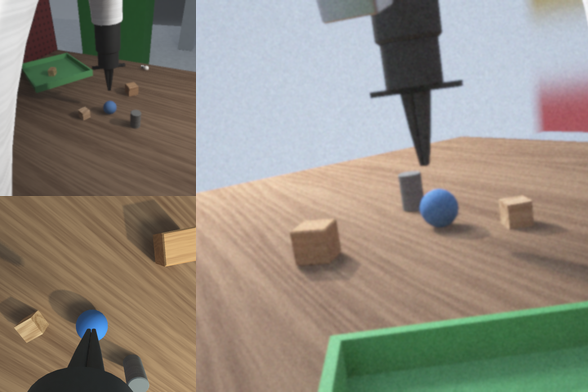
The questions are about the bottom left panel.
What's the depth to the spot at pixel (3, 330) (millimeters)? Its depth is about 233mm.
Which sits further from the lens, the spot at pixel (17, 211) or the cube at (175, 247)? I think the spot at pixel (17, 211).
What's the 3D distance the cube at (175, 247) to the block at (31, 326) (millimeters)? About 185mm, straight-line.
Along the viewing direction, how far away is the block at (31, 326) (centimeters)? It's roughly 20.3cm from the lens.
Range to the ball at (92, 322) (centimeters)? Maybe 18.7cm.
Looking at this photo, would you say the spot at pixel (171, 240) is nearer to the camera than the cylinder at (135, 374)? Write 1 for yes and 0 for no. 1
